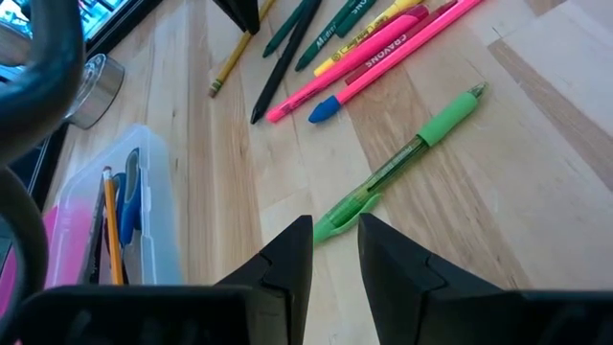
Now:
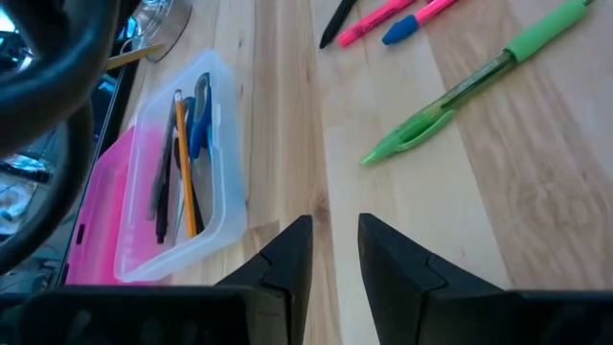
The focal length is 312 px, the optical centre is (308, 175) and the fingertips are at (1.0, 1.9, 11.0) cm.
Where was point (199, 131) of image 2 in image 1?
[131, 214]
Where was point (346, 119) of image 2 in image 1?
[280, 200]
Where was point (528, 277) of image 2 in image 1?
out of view
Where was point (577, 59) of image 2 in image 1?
[477, 145]
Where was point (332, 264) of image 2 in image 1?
out of view
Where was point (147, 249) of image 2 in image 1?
out of view
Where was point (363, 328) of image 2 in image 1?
out of view
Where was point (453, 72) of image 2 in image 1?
[376, 152]
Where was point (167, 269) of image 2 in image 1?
out of view
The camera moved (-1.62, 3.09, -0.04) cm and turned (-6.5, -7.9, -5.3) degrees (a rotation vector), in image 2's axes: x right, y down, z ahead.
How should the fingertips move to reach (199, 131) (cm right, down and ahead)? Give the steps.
Match in image 1: (131, 214)
Lens distortion: small
Corrected for the turn = (131, 214) rotated by (6.5, 7.9, 5.3) degrees = (184, 164)
Shift in y = 164 - 131 = 33 px
Pixels from centre = 164 - 175 = -11 px
Depth = (focal length * move down - pixels from centre * move ahead) / shift = (312 * 3.09 - (-11) * (-0.04)) / 33 = (964.08 - 0.44) / 33 = 963.64 / 33 = 29.2 cm
Right of the camera = (x - centre x) * depth / focal length = (199 - 308) * 29.2 / 312 = -10.2 cm
Down from the camera = (y - centre y) * depth / focal length = (131 - 175) * 29.2 / 312 = -4.1 cm
Offset = (right, down, depth) - fingertips = (-10.2, -4.1, 29.2) - (1.0, 1.9, 11.0) = (-11.2, -6.0, 18.2) cm
If I closed now, would that point be between the fingertips? no
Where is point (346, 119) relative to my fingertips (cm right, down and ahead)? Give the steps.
Match in image 1: (280, 200)
Lens distortion: small
Corrected for the turn = (280, 200) rotated by (6.5, 7.9, 5.3) degrees = (323, 164)
Shift in y = 164 - 119 = 45 px
Pixels from centre = 164 - 175 = -11 px
Depth = (focal length * move down - pixels from centre * move ahead) / shift = (312 * 3.09 - (-11) * (-0.04)) / 45 = (964.08 - 0.44) / 45 = 963.64 / 45 = 21.4 cm
Right of the camera = (x - centre x) * depth / focal length = (346 - 308) * 21.4 / 312 = 2.6 cm
Down from the camera = (y - centre y) * depth / focal length = (119 - 175) * 21.4 / 312 = -3.8 cm
Offset = (right, down, depth) - fingertips = (2.6, -3.8, 21.4) - (1.0, 1.9, 11.0) = (1.6, -5.7, 10.4) cm
If I closed now, would that point be between the fingertips? no
